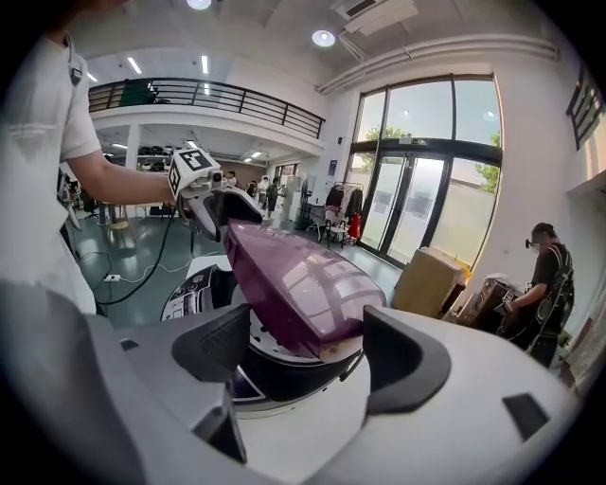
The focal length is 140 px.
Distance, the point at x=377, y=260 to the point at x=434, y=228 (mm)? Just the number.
1380
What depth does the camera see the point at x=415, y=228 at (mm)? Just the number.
2482
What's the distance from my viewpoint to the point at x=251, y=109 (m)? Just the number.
3.069
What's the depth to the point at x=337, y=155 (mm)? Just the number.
3856
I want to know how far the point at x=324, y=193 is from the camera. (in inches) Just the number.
173.4
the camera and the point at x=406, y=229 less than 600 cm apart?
yes
